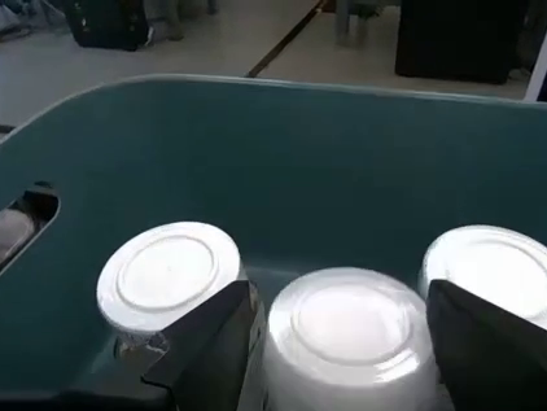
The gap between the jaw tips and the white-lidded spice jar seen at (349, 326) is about 0.6 centimeters.
